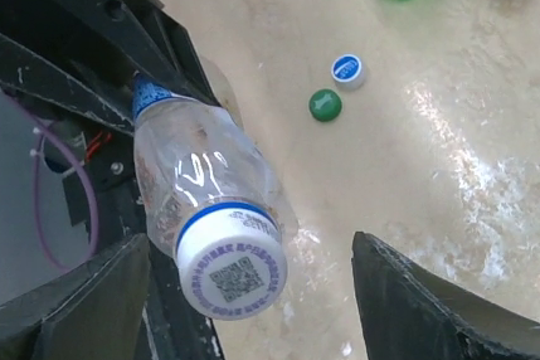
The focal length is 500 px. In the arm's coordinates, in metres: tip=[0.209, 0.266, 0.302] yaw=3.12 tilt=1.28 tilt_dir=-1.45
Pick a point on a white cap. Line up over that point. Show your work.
White cap: at (230, 256)
Where the gripper would land: (248, 244)
Error right in the image ~ 0.005 m (measured in the arm's xy plane; from this camera angle, the point appears left of the landing spot)
Error up in the image ~ -0.009 m
Image right, in the arm's axes = (cos(yaw), sin(yaw)) = (cos(3.12), sin(3.12)) = (-1.000, 0.022)
Image up, in the arm's axes = (-sin(yaw), cos(yaw)) = (-0.022, -1.000)
Move = error right * image right + error up * image up = 0.005 * (-1.000, 0.022) + (-0.009) * (-0.022, -1.000) = (-0.005, 0.009) m
Target = tip + move = (0.209, 0.266) + (-0.005, 0.009) = (0.204, 0.275) m
Distance to move = sqrt((-0.005)**2 + 0.009**2) = 0.010 m
Lined up before moving (within 0.02 m)? 0.010 < 0.02, so yes
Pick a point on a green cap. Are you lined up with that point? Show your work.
Green cap: at (325, 105)
Where the gripper would land: (248, 244)
Error right in the image ~ -0.045 m (measured in the arm's xy plane; from this camera angle, the point appears right of the landing spot)
Error up in the image ~ 0.199 m
Image right, in the arm's axes = (cos(yaw), sin(yaw)) = (cos(3.12), sin(3.12)) = (-1.000, 0.022)
Image up, in the arm's axes = (-sin(yaw), cos(yaw)) = (-0.022, -1.000)
Move = error right * image right + error up * image up = -0.045 * (-1.000, 0.022) + 0.199 * (-0.022, -1.000) = (0.041, -0.200) m
Target = tip + move = (0.209, 0.266) + (0.041, -0.200) = (0.250, 0.066) m
Distance to move = sqrt(0.041**2 + (-0.200)**2) = 0.204 m
Lined up (within 0.02 m)? 0.204 >= 0.02, so no
